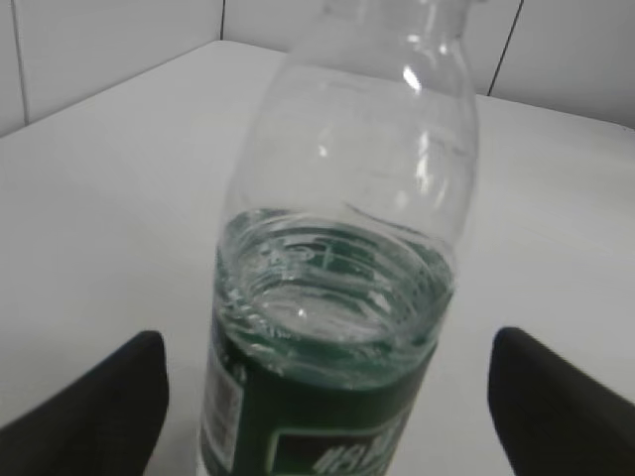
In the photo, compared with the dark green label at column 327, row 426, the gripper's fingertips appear higher.
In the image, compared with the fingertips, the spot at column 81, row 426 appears lower.
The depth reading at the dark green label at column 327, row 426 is 11 cm.
